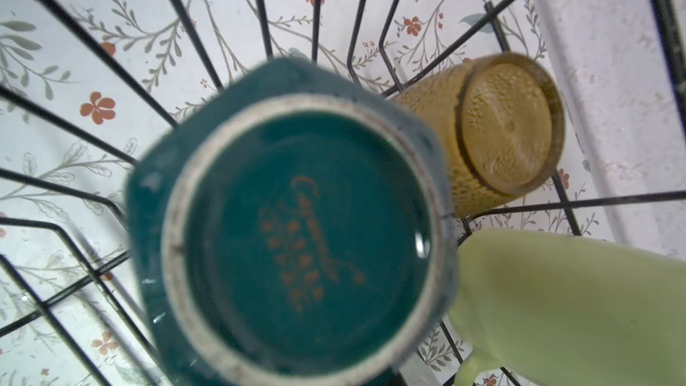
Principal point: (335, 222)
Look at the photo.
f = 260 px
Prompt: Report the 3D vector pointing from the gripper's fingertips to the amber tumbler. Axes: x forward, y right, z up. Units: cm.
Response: 0.1, 6.0, 8.1

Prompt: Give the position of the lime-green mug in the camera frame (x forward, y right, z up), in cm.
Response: 11.4, 10.3, -3.9

